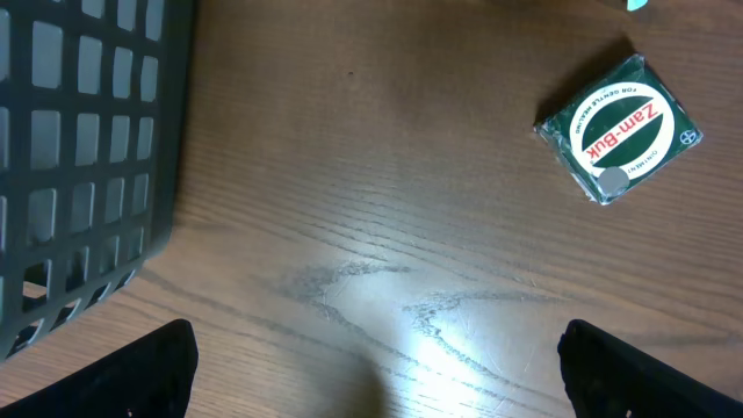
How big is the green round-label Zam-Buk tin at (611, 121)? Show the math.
True size ≈ 6.1 cm
Edge pixels: (588, 89), (650, 175)
Size in the image = √((650 − 588)² + (175 − 89)²) = 106 px
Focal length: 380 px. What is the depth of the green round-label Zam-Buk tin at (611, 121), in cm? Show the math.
Distance from the camera = focal length × true size / size in the image = 380 × 6.1 / 106 = 21.9 cm
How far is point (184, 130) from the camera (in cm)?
28.8
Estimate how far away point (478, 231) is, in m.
0.263
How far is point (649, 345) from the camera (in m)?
0.255
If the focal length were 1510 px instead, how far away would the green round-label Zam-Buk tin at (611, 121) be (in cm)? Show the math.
Distance from the camera = focal length × true size / size in the image = 1510 × 6.1 / 106 = 86.9 cm
